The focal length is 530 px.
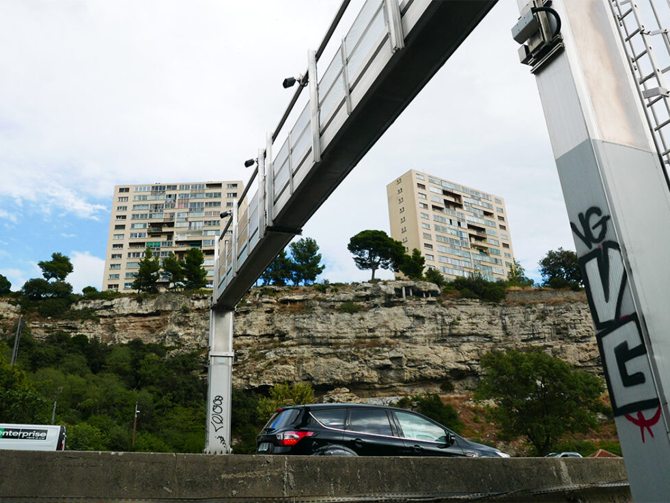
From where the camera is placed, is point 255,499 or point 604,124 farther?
point 255,499

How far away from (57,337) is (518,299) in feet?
176

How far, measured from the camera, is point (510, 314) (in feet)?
205

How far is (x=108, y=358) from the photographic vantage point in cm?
5341

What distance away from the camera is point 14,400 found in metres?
33.1

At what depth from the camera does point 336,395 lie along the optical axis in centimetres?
5291

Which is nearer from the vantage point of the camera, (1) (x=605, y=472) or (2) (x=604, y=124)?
(2) (x=604, y=124)

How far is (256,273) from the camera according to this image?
14584mm

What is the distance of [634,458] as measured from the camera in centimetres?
355

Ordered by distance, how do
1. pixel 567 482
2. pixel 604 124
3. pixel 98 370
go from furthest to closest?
1. pixel 98 370
2. pixel 567 482
3. pixel 604 124

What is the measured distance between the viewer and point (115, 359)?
53.3 metres

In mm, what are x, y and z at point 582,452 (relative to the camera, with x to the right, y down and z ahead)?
(19425, 15805, 41782)

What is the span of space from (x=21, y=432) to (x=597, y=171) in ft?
71.9

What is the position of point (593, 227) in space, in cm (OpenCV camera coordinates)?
(194, -18, 399)

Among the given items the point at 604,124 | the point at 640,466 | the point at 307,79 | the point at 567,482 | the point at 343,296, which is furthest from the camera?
the point at 343,296

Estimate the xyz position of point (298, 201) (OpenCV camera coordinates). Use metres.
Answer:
(-0.73, -1.01, 10.75)

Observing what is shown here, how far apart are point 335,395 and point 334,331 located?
8.47 m

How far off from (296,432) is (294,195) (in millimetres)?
4509

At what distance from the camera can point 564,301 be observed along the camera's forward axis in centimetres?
6246

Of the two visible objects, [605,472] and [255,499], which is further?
[605,472]

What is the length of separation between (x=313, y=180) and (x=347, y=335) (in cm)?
5070

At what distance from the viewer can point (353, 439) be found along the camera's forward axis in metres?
8.22

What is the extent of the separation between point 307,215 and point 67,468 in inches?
291
